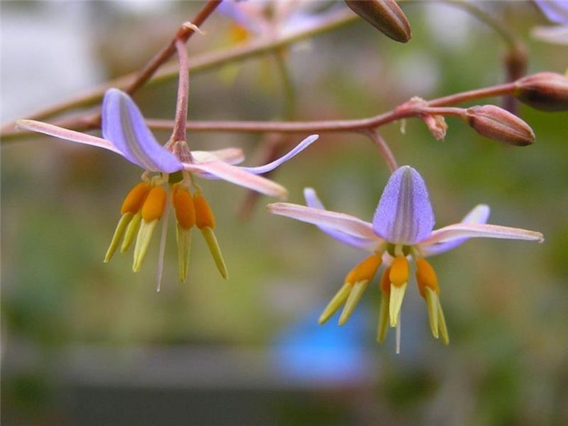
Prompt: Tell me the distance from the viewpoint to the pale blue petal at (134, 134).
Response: The depth is 2.8 in.

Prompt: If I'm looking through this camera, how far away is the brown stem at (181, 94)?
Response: The camera is 3.0 in from the brown stem at (181, 94).

